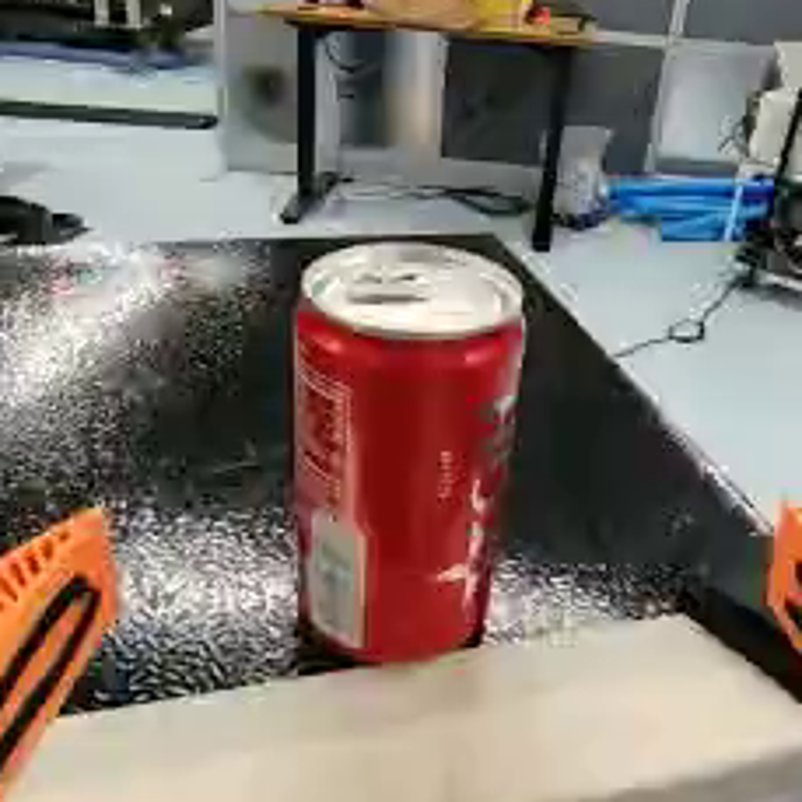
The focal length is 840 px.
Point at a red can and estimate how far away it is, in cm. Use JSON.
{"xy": [401, 474], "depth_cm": 19.7}
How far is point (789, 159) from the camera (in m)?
2.472
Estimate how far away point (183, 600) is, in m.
0.246
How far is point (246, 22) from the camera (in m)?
3.188
